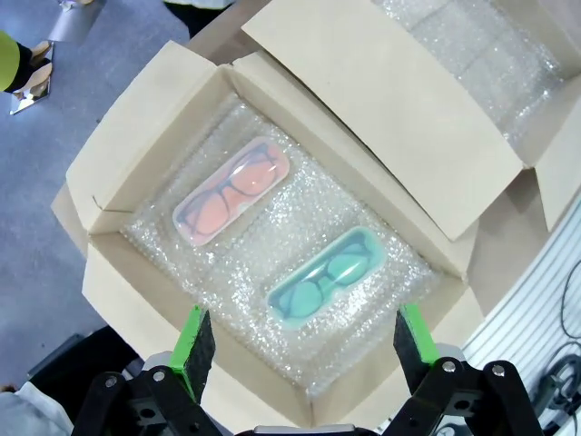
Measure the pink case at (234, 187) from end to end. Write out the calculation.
Physical size: about 17.4 cm
Endpoints: (180, 233), (280, 148)
Size in pixels = sqrt((280 - 180)^2 + (233 - 148)^2) = 131 px
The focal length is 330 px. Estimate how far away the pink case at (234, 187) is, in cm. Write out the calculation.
Depth = focal length * physical size / size in pixels = 330 * 17.4 / 131 = 43.8 cm
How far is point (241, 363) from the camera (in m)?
0.363
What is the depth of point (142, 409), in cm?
8.6
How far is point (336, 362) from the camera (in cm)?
39.9
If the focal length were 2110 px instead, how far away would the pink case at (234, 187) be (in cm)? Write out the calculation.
Depth = focal length * physical size / size in pixels = 2110 * 17.4 / 131 = 280.3 cm
